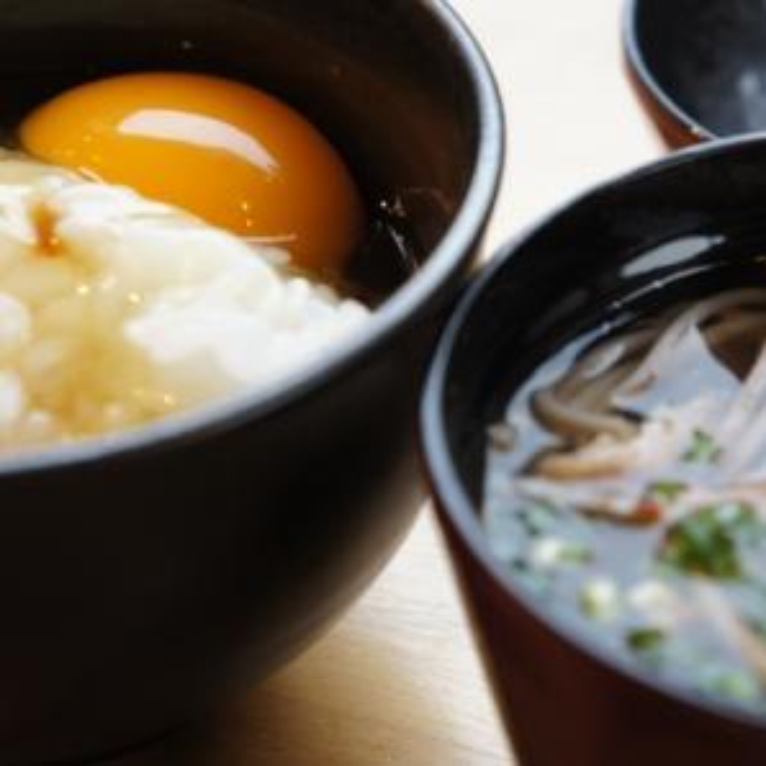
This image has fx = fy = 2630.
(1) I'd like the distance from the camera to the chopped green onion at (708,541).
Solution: The distance from the camera to the chopped green onion at (708,541) is 251 mm.
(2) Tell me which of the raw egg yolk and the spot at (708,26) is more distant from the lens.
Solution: From the camera's viewpoint, the farther of the raw egg yolk and the spot at (708,26) is the spot at (708,26).
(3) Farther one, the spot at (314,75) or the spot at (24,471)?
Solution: Of the spot at (314,75) and the spot at (24,471), the one sitting further away is the spot at (314,75).
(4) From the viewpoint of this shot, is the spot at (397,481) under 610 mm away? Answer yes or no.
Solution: yes
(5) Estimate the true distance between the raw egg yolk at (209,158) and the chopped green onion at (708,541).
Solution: In the real scene, the raw egg yolk at (209,158) and the chopped green onion at (708,541) are separated by 103 mm, point to point.
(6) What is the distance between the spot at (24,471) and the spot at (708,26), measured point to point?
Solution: The distance separating the spot at (24,471) and the spot at (708,26) is roughly 182 mm.
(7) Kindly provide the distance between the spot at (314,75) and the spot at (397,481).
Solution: The spot at (314,75) and the spot at (397,481) sit about 74 mm from each other.
